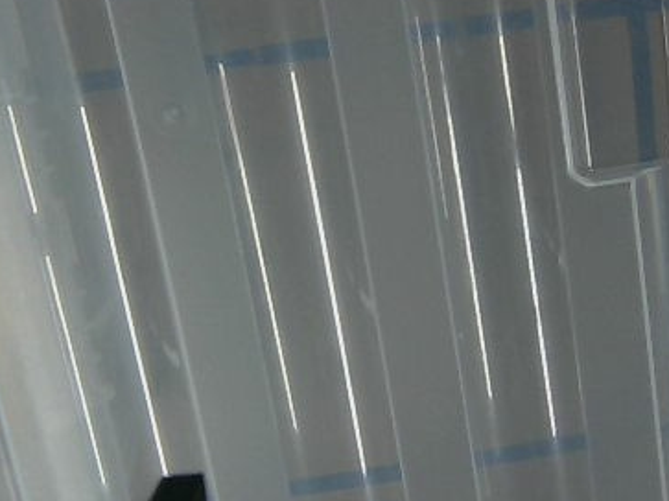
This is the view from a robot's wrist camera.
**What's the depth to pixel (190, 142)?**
437 mm

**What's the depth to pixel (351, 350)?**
470 mm

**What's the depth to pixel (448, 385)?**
477 mm

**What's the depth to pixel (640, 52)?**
424 mm

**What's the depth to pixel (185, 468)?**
489 mm

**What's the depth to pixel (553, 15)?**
419 mm

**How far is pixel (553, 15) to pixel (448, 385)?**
207 mm

